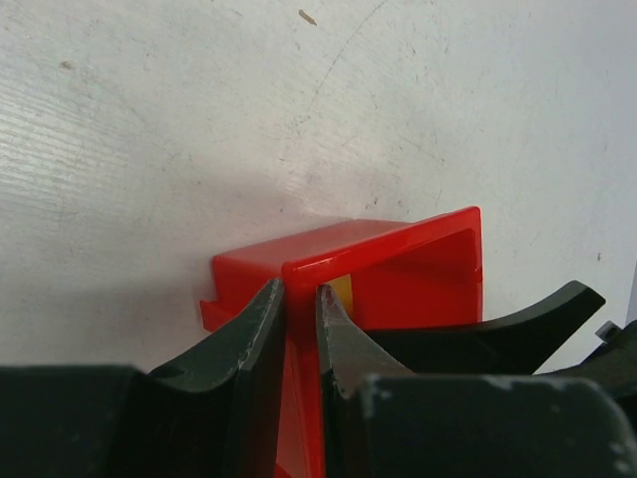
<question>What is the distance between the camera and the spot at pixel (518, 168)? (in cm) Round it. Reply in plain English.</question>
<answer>Close to 39 cm.</answer>
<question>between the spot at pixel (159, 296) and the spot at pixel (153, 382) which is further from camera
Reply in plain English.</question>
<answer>The spot at pixel (159, 296) sits farther back.</answer>
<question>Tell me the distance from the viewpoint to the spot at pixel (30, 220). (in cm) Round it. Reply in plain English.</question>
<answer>About 16 cm from the camera.</answer>
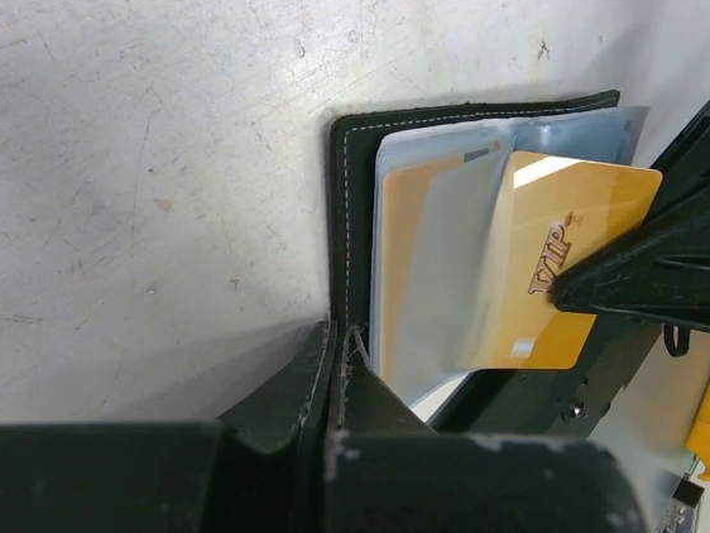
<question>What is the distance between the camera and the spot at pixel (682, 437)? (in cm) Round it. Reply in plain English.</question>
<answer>Close to 56 cm.</answer>
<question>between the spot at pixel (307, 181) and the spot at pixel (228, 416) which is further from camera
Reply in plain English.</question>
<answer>The spot at pixel (307, 181) sits farther back.</answer>
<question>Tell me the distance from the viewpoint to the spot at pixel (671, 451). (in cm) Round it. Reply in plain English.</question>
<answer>About 54 cm from the camera.</answer>
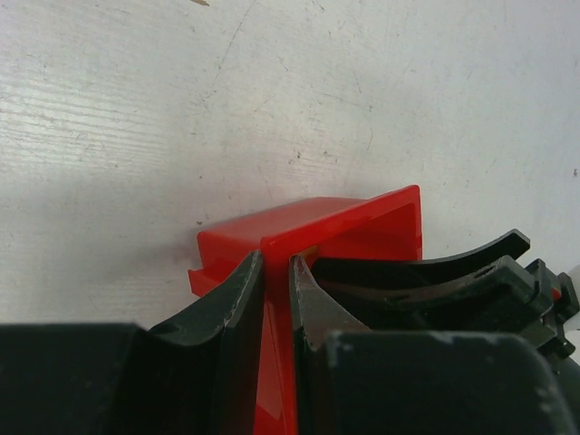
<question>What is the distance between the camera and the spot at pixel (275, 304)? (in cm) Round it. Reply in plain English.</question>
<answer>Close to 14 cm.</answer>
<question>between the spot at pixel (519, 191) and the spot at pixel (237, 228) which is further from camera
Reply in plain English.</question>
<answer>The spot at pixel (519, 191) sits farther back.</answer>
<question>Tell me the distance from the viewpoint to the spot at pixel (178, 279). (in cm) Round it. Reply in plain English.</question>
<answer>About 22 cm from the camera.</answer>
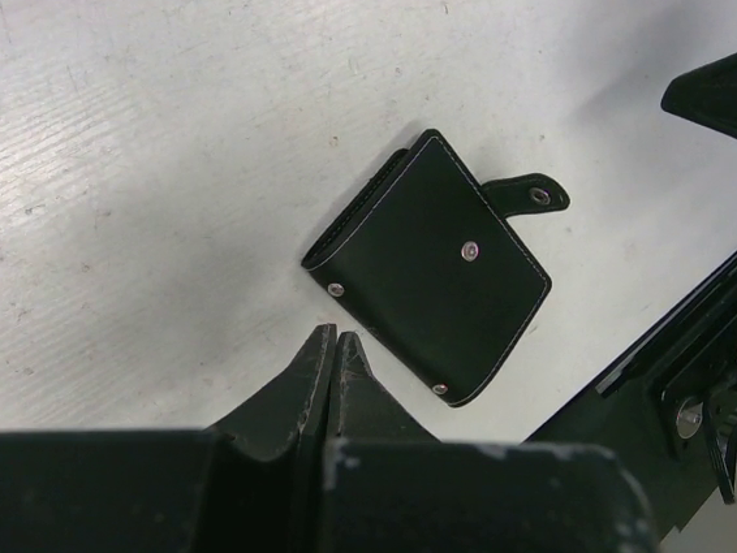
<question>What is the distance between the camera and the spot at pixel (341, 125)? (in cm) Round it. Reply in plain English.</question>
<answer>Close to 21 cm.</answer>
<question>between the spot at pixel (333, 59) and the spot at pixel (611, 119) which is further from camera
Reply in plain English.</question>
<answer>The spot at pixel (611, 119) sits farther back.</answer>
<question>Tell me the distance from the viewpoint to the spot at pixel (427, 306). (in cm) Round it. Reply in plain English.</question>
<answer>About 22 cm from the camera.</answer>
